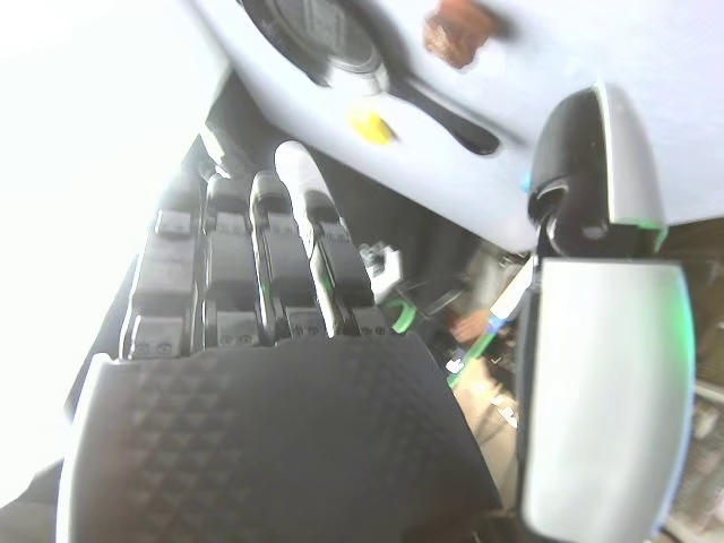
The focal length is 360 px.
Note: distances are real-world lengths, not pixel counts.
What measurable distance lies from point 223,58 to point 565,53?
0.47 metres

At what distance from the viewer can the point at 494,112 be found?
1.079 feet

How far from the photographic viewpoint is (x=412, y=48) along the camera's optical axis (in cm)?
30.3

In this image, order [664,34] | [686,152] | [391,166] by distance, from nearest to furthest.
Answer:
[664,34] < [686,152] < [391,166]

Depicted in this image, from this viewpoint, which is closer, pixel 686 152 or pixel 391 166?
pixel 686 152

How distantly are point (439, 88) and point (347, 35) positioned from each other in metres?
0.10

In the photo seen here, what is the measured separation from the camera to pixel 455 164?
18.89 inches

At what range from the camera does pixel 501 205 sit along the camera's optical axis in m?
0.53

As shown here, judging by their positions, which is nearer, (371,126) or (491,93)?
(491,93)

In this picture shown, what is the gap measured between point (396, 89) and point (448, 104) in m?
0.05

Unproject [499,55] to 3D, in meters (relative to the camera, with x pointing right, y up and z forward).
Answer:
(0.101, 0.176, 0.262)

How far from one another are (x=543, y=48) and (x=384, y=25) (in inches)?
5.23

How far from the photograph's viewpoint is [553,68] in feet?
0.81

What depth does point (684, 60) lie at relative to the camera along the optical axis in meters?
0.20

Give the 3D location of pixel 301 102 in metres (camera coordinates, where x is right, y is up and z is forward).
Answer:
(-0.096, 0.289, 0.545)

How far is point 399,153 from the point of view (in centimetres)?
54.3

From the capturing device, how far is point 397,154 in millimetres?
550

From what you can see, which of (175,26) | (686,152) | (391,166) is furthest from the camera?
(391,166)

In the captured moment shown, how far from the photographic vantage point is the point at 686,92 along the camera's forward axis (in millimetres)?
216

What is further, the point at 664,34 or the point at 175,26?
the point at 175,26

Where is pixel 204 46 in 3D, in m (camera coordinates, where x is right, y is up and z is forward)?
(-0.217, 0.331, 0.471)

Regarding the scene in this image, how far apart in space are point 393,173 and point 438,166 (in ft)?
0.46

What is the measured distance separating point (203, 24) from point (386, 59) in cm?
28.8
